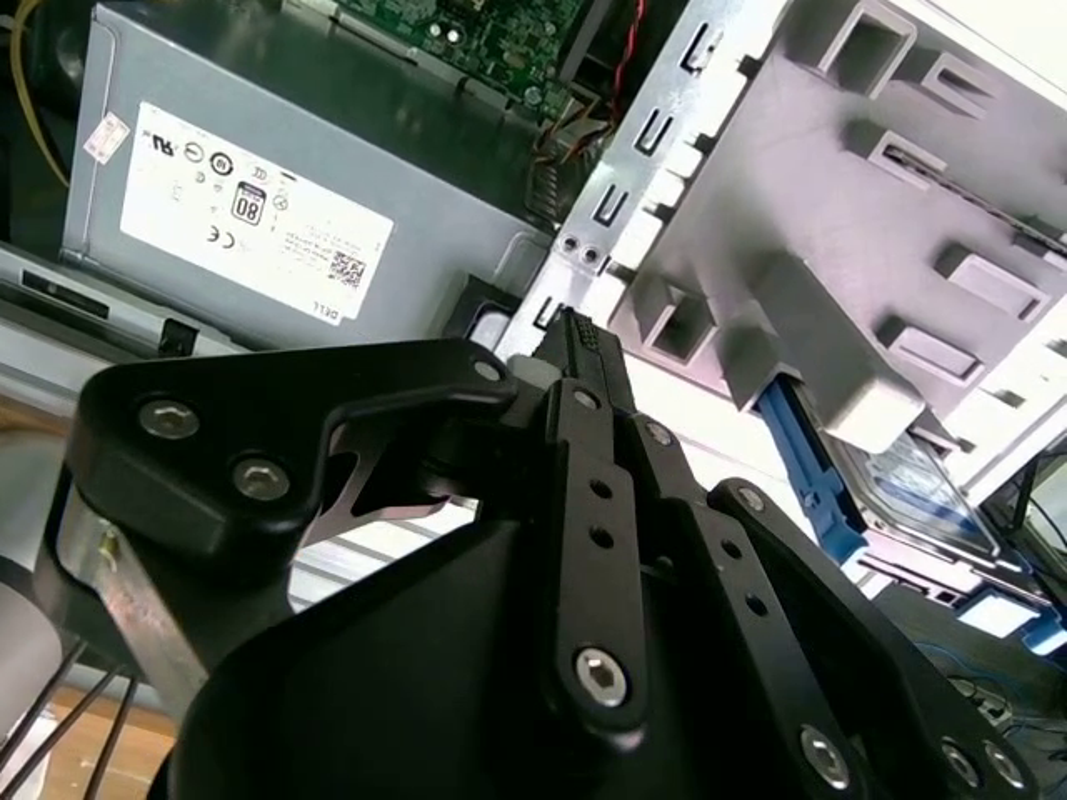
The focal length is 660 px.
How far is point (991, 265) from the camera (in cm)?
34.2
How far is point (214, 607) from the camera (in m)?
0.07
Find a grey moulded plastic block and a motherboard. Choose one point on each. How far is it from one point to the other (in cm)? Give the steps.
Grey moulded plastic block: at (964, 267), depth ≈ 34.3 cm
Motherboard: at (505, 42), depth ≈ 29.8 cm
Gap in the image plane ≈ 25.7 cm
Depth gap = 34.3 - 29.8 = 4.5 cm
Total distance = √(gap in the image plane² + depth gap²) = √(25.7² + 4.5²) = 26.1 cm
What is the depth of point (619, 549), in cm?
8.2
